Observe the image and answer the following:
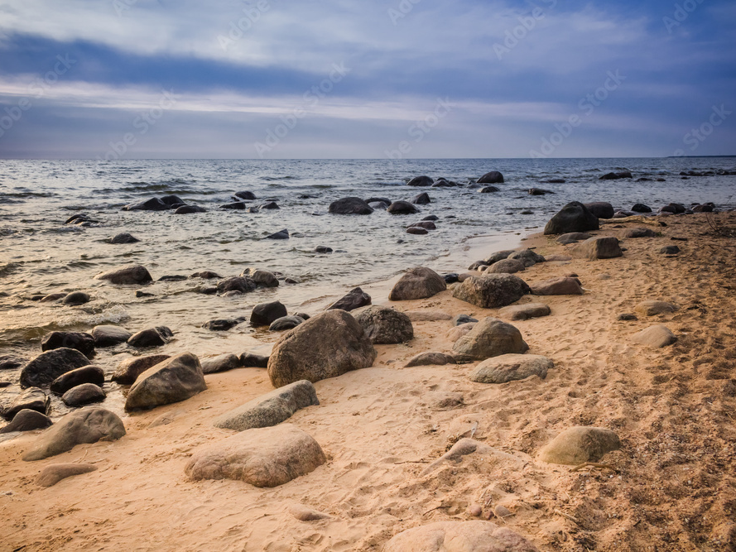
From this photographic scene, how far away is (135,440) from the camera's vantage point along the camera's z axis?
3.75m

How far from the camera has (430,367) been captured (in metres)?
4.65

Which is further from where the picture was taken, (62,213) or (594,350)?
(62,213)

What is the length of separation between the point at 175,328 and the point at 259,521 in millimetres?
4677

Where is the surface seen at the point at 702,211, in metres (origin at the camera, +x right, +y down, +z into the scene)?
(11.25, -2.18, 16.41)

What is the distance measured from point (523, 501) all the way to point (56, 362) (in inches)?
197

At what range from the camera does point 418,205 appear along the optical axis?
22435 millimetres

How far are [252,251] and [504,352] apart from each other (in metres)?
8.44

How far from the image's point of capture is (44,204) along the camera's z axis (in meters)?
19.1

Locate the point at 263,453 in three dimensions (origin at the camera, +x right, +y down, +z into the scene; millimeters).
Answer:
(-665, 1127, 2992)

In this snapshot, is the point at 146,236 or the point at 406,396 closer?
the point at 406,396

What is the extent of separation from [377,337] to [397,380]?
115 centimetres

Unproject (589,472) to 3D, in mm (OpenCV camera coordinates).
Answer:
(1241, 1108, 2715)

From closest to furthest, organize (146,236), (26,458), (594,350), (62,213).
(26,458) → (594,350) → (146,236) → (62,213)

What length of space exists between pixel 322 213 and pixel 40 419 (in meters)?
15.9

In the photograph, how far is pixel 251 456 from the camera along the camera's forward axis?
9.81ft

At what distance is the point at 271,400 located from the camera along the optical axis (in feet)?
12.8

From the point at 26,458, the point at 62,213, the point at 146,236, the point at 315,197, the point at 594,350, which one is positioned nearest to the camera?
the point at 26,458

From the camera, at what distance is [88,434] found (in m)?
3.70

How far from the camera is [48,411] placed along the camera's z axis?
439 centimetres

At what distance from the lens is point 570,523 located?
7.70 feet

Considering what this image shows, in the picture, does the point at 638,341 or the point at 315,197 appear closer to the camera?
the point at 638,341

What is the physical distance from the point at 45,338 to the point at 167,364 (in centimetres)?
226
